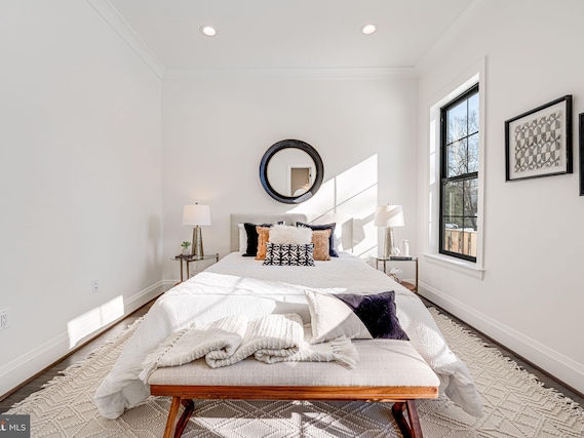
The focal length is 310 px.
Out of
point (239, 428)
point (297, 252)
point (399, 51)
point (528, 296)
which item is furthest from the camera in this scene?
point (399, 51)

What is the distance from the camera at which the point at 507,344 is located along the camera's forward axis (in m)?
2.50

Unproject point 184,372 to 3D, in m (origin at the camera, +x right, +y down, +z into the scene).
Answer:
(-0.47, 0.67, 1.35)

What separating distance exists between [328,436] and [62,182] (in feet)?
8.16

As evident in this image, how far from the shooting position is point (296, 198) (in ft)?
13.5

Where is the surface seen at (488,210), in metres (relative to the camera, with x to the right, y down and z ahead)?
(1.73, -0.07, 2.79)

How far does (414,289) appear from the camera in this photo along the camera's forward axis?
3566 millimetres

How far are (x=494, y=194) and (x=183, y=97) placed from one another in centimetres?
378

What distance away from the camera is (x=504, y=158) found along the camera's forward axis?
2585 mm

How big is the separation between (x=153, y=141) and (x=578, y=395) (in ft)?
14.8

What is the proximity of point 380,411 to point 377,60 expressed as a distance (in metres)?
3.76

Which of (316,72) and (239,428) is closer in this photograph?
(239,428)

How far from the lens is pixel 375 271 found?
257cm

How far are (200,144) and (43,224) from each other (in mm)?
2311

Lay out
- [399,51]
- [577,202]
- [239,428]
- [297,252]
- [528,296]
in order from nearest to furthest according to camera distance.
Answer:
[239,428], [577,202], [528,296], [297,252], [399,51]

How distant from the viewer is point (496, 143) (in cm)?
269

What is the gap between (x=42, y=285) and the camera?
218 cm

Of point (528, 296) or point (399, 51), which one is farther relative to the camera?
point (399, 51)

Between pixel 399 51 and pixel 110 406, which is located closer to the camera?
pixel 110 406

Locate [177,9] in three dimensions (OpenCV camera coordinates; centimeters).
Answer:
(-107, -194, 289)

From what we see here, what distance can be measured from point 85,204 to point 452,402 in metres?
3.02

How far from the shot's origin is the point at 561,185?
80.5 inches

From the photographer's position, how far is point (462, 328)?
9.54 feet
